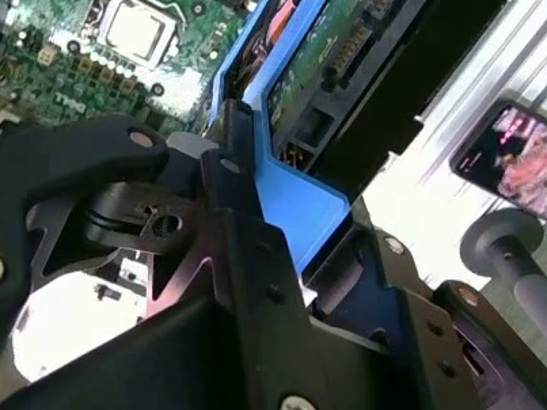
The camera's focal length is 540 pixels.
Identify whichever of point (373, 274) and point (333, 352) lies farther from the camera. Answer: point (373, 274)
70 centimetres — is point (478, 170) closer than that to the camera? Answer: Yes
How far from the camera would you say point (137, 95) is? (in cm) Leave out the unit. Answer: 44.2
